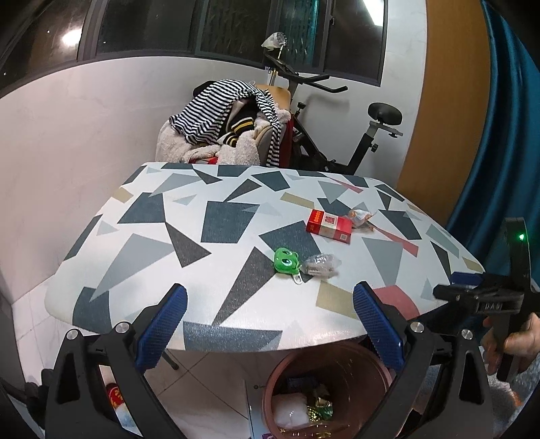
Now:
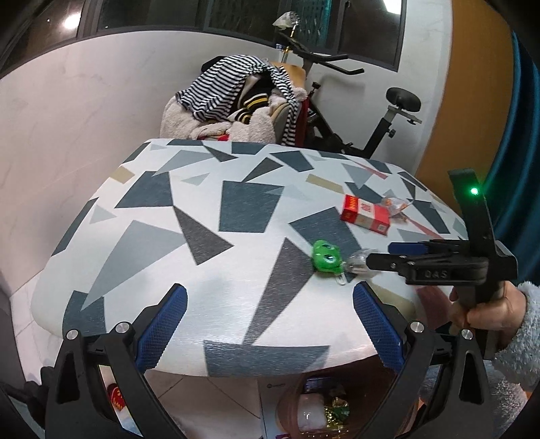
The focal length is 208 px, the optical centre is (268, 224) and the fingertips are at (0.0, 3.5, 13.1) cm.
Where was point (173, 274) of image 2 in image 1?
[163, 274]
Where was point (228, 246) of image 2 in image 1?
[207, 253]
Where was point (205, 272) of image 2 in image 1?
[187, 273]
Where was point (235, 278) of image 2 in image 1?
[210, 278]
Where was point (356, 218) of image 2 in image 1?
[320, 229]
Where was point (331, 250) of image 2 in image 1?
[289, 255]
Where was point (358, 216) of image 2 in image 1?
[321, 228]
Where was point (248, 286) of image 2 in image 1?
[220, 284]
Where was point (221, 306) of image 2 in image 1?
[197, 298]
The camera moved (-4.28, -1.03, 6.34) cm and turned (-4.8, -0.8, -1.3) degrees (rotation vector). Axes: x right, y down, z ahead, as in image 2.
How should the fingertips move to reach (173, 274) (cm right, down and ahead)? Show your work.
Same point in image 1: (163, 274)
Lens distortion: too large to triangulate
Estimated depth: about 21.4 cm
Right of the camera: about -10.8 cm
Down from the camera: about 5.7 cm
Offset = (right, down, depth) - fingertips = (-10.8, 5.7, 21.4) - (0.0, 3.5, 13.1) = (-10.8, 2.2, 8.3) cm
Is that point where the fingertips would close? no
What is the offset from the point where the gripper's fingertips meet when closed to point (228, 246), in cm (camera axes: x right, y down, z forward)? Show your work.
Same point in image 1: (207, 253)
Lens distortion: too large to triangulate
Estimated depth: about 26.1 cm
Right of the camera = (x - centre x) * depth / focal length = (228 - 268) * 26.1 / 208 = -5.0 cm
Down from the camera = (y - centre y) * depth / focal length = (246 - 224) * 26.1 / 208 = 2.8 cm
Offset = (right, down, depth) - fingertips = (-5.0, 2.8, 26.1) - (0.0, 3.5, 13.1) = (-5.0, -0.7, 13.0) cm
Is that point where the fingertips would close? no
